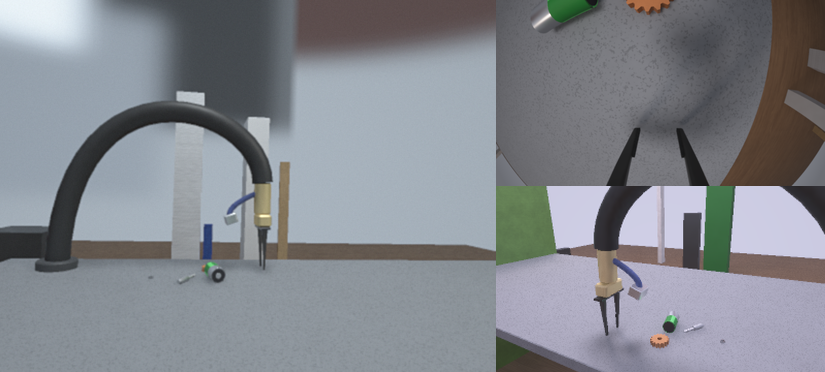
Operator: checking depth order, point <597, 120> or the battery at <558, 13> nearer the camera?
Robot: The battery at <558, 13>
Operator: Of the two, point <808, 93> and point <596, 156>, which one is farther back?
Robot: Point <808, 93>
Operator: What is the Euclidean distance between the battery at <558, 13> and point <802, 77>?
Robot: 1.608 meters
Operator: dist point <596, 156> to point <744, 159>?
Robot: 1.426 meters
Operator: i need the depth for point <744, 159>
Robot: 1.037 meters
